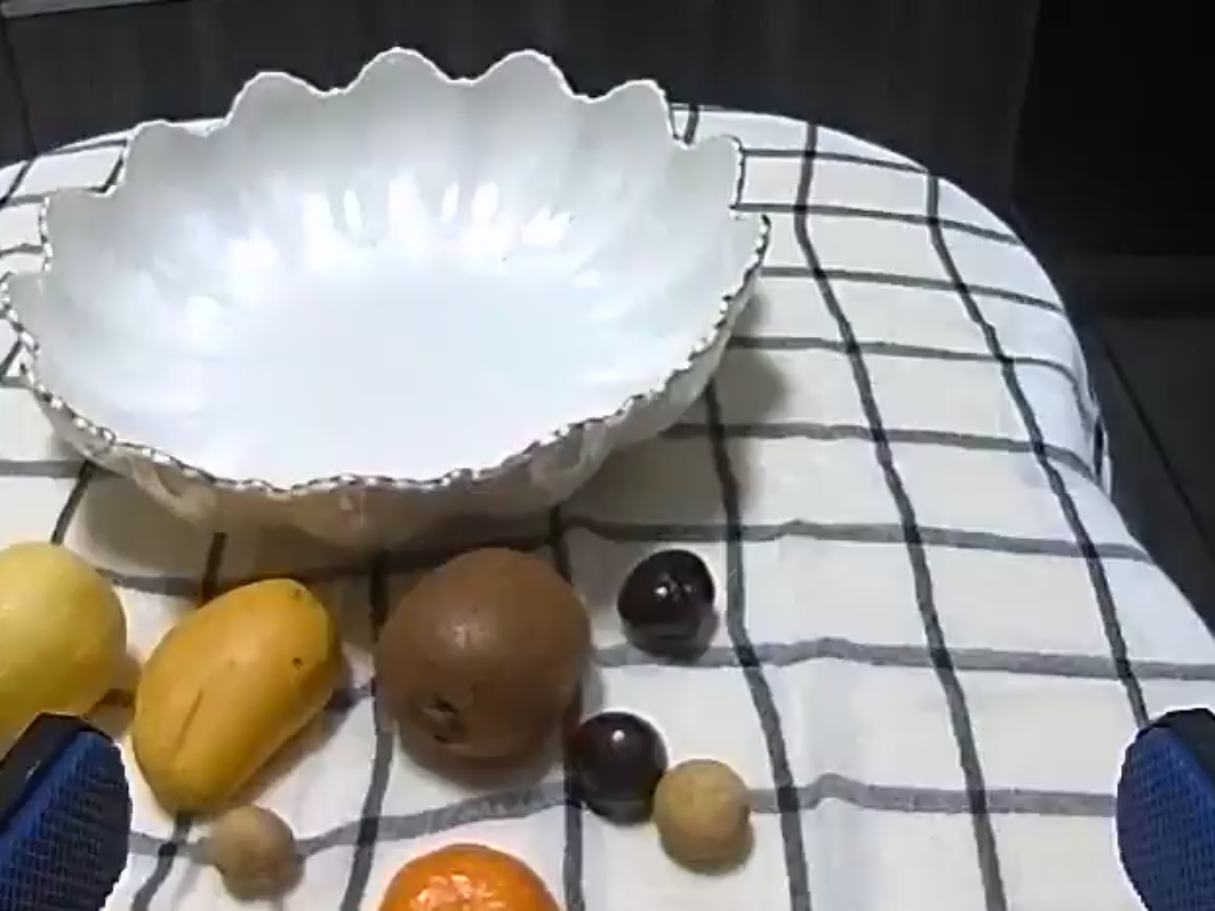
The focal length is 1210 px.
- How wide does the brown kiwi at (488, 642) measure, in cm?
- About 5.6 cm
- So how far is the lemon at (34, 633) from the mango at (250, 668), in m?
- About 0.065 m
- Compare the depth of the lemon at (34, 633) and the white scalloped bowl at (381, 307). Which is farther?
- The white scalloped bowl
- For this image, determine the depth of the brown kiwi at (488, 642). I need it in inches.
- About 12.3 in
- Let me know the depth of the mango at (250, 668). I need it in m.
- About 0.318 m
